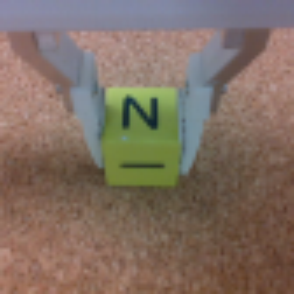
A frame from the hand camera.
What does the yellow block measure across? 33 millimetres
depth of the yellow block 166 millimetres
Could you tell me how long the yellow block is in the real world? 48 millimetres
